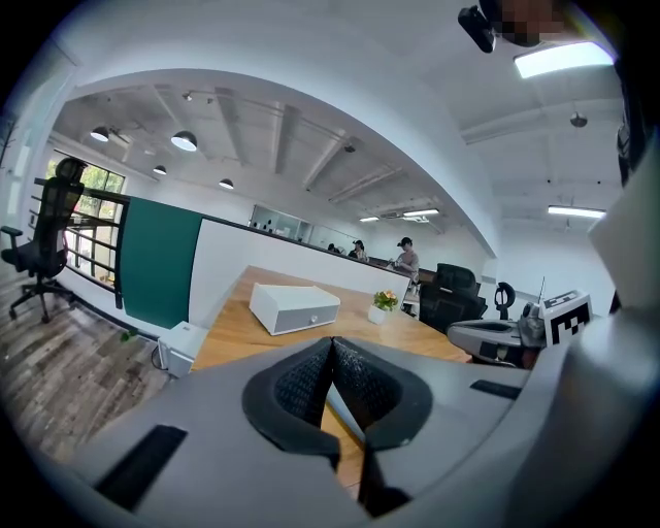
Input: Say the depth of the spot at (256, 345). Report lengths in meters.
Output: 0.281m
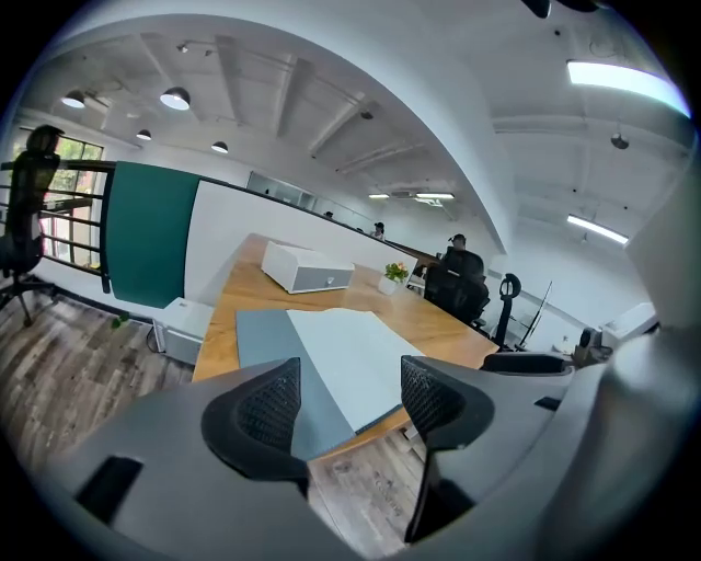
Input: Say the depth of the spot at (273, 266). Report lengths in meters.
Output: 0.392m
